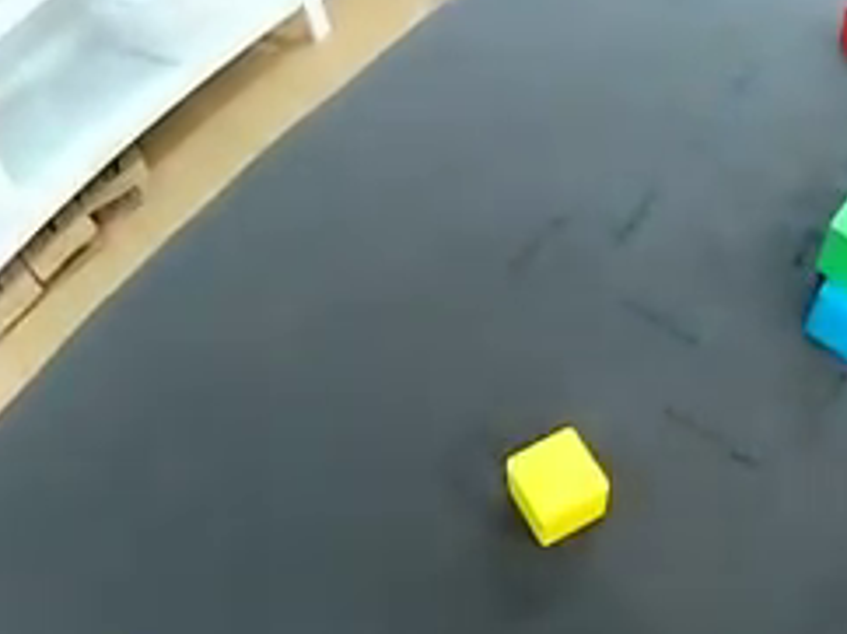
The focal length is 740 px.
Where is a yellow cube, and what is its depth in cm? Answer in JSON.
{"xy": [558, 478], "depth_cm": 27.7}
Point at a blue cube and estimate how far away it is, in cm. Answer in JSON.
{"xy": [845, 320], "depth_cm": 28.6}
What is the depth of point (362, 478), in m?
0.326
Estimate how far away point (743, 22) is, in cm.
41.6
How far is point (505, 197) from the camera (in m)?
0.380
